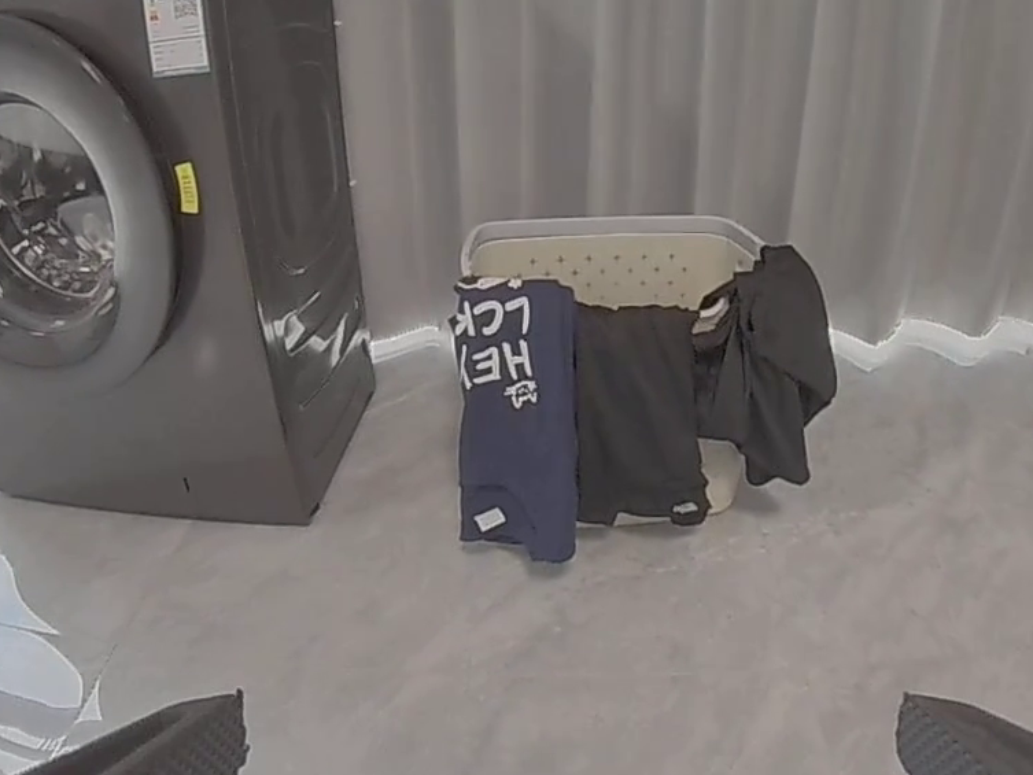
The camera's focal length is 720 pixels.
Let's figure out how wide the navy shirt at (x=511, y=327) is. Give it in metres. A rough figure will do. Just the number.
0.13
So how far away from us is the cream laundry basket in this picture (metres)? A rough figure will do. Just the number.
1.03
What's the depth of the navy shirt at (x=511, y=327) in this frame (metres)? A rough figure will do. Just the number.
0.76
